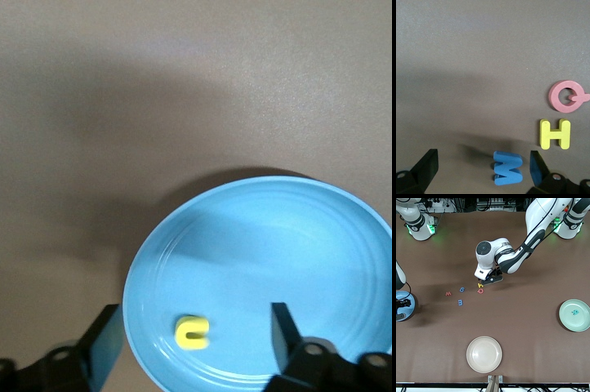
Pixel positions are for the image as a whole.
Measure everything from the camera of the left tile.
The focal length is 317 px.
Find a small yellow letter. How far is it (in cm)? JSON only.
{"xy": [191, 331], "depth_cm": 23.4}
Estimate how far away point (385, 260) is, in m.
0.216
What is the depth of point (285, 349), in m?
0.117
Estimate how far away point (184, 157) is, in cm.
20.4
